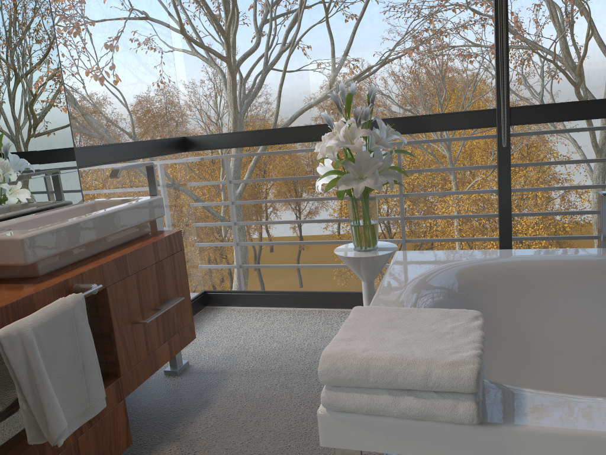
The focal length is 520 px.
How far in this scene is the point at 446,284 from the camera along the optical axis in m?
1.94

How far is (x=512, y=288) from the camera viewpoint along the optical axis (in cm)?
200

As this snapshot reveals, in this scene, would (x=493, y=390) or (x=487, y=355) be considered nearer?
(x=493, y=390)

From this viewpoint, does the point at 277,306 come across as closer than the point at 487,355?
No

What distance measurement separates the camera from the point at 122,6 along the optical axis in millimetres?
4935

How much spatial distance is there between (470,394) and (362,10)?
1429 centimetres

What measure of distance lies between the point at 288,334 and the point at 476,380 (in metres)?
1.91

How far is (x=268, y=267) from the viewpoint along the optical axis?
7.50 meters

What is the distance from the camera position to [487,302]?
1989 millimetres

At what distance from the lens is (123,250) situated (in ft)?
6.16

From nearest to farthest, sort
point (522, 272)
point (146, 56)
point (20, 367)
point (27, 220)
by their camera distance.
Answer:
point (20, 367) → point (27, 220) → point (522, 272) → point (146, 56)

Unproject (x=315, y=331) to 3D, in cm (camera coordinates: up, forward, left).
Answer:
(-58, 281, -7)

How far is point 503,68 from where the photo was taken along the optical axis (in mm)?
2577

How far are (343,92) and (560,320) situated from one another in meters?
1.29

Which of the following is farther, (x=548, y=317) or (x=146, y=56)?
(x=146, y=56)

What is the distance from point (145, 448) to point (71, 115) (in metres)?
13.3

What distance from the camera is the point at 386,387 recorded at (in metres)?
1.03

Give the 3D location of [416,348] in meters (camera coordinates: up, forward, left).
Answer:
(-0.25, 1.06, -0.23)

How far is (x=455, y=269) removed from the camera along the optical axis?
6.63 ft

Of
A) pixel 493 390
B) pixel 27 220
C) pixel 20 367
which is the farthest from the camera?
pixel 27 220

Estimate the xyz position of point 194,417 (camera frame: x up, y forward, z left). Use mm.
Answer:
(-769, 2071, 426)

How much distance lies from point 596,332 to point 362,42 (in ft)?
11.5

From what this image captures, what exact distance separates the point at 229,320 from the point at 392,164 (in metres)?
1.33
